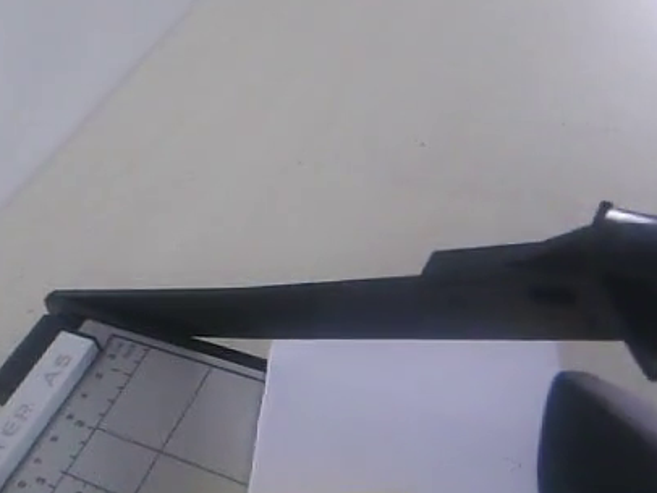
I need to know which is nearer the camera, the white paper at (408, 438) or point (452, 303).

point (452, 303)

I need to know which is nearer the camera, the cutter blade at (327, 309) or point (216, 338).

the cutter blade at (327, 309)

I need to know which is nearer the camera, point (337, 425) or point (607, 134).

point (337, 425)

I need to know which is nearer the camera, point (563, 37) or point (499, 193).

point (499, 193)

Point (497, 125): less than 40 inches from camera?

yes

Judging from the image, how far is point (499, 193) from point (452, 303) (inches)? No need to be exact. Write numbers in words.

seven inches

